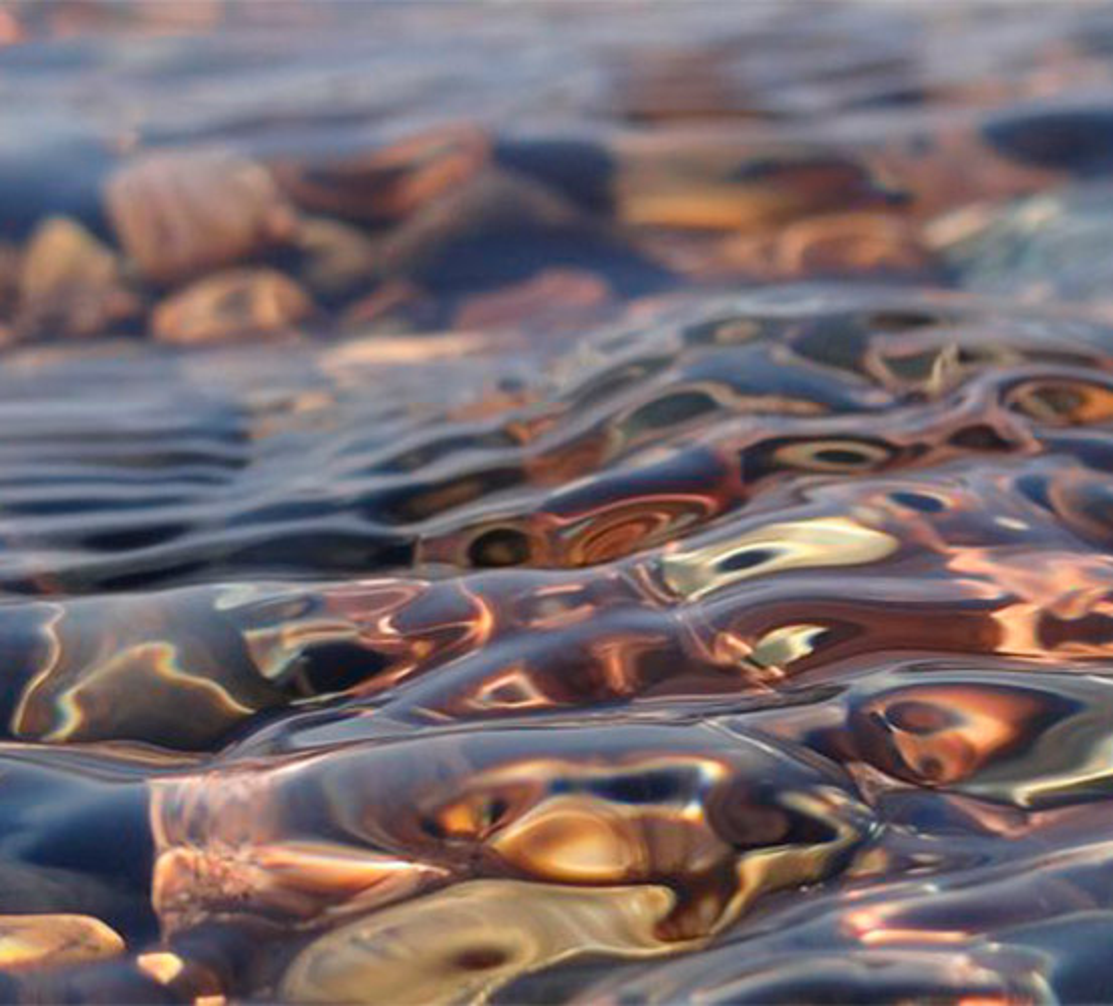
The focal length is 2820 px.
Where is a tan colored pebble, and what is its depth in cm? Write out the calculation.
Position in the image: (196, 212)
Opposite edges: (109, 214), (292, 210)
Apparent size = sqrt((292 - 109)^2 + (214 - 210)^2) = 183 px
Actual size: about 7.0 cm
Depth = focal length * actual size / apparent size = 2820 * 7.0 / 183 = 107.9 cm
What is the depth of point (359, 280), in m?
1.054
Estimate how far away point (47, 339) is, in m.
1.015
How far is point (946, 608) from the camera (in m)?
0.712
